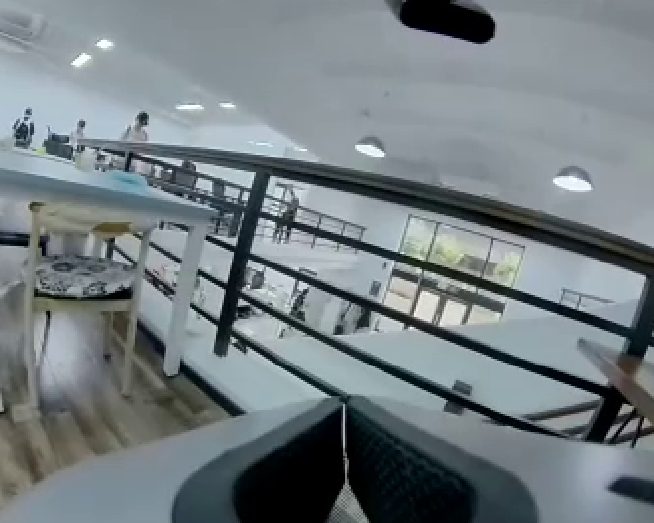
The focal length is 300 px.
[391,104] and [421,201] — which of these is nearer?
[421,201]

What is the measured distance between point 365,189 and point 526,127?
16.304 ft

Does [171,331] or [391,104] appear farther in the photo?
[391,104]

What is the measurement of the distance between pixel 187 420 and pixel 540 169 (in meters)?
6.843

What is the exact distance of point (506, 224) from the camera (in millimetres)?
740

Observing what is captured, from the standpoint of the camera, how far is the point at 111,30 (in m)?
2.365

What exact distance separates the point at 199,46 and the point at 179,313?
3698mm

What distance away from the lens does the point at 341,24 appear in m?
3.451

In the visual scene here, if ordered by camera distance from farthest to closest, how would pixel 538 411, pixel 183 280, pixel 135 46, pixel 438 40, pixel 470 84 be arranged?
1. pixel 470 84
2. pixel 438 40
3. pixel 135 46
4. pixel 538 411
5. pixel 183 280

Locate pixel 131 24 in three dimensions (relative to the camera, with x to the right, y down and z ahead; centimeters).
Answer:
(-219.6, -260.2, 246.7)

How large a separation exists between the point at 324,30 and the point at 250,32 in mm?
1032

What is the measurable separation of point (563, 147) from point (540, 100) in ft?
4.362

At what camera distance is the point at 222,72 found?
3602mm

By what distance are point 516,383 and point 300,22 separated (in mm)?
4999

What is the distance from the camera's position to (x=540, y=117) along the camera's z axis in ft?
12.475

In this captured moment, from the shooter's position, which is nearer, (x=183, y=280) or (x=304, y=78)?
(x=183, y=280)

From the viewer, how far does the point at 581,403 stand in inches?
65.90

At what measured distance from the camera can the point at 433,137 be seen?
18.708 feet

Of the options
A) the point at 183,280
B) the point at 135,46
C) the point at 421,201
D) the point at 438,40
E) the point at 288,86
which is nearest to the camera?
the point at 421,201

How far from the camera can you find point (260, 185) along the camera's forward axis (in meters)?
1.199

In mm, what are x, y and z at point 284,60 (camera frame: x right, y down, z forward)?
(-689, -3113, 4106)

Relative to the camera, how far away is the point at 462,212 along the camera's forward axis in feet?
2.632

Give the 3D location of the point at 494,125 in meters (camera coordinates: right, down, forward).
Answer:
(2.911, -2.392, 4.514)
